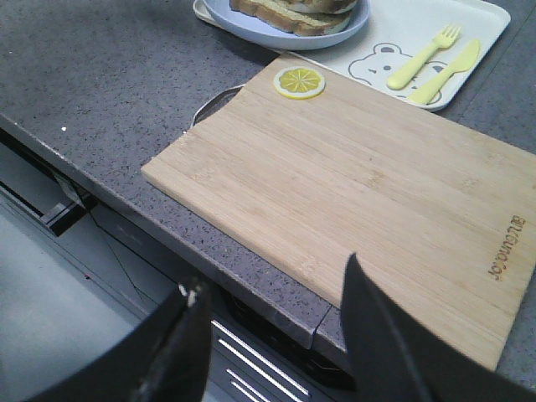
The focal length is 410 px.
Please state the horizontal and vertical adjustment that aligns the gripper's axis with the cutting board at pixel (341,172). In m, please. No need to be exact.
right: 0.07 m, then down: 0.05 m
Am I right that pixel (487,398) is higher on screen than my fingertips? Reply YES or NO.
NO
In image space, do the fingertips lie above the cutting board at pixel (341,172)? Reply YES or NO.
NO
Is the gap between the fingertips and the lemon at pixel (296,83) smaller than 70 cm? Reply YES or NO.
YES
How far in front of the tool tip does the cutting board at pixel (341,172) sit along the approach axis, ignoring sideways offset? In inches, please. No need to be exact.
roughly 11 in
